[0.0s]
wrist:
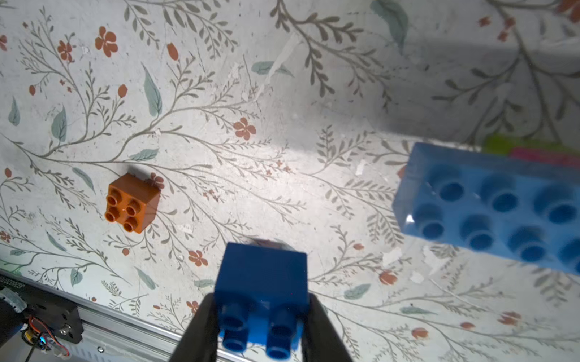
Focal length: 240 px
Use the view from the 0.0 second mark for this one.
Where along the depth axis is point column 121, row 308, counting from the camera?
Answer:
around 26.5 cm
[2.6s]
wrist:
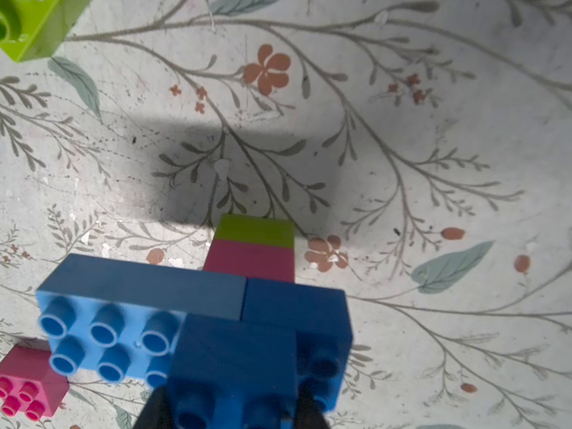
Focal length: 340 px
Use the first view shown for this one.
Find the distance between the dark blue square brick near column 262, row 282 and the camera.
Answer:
around 8.6 cm
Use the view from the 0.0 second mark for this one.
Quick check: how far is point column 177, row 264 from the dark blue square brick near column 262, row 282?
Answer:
around 17.0 cm
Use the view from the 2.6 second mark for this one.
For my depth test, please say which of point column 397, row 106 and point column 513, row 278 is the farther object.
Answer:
point column 513, row 278
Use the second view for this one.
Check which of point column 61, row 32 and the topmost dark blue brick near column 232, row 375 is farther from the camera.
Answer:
point column 61, row 32
